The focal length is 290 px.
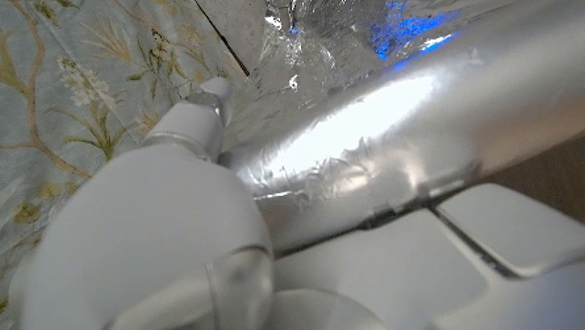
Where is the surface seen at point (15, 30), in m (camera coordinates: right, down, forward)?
(-0.426, -0.191, 0.468)

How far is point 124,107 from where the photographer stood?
57.5 centimetres

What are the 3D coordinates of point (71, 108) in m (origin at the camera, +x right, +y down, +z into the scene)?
(-0.361, -0.086, 0.497)

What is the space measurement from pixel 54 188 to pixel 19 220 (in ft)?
0.18

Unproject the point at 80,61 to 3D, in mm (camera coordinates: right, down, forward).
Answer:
(-376, -171, 538)

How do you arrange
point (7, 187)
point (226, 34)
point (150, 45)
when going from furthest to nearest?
1. point (226, 34)
2. point (150, 45)
3. point (7, 187)

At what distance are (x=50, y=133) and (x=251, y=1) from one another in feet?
2.24

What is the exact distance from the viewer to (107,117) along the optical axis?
541mm

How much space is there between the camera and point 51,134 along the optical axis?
0.46 m

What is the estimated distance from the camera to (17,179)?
41.5 cm

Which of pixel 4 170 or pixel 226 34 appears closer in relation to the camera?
pixel 4 170

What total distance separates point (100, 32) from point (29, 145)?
0.27m

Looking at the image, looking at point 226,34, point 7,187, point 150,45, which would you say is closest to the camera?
point 7,187

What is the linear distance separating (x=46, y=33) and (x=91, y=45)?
0.222 feet

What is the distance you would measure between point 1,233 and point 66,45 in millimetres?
305

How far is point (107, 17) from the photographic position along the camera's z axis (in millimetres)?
618

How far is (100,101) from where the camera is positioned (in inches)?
21.32

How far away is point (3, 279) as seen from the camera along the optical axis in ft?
1.25

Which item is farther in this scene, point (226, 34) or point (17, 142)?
point (226, 34)

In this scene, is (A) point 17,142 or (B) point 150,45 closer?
(A) point 17,142

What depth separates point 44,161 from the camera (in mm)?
445

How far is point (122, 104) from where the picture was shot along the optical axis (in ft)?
1.89

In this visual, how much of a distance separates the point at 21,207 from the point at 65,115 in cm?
14.6
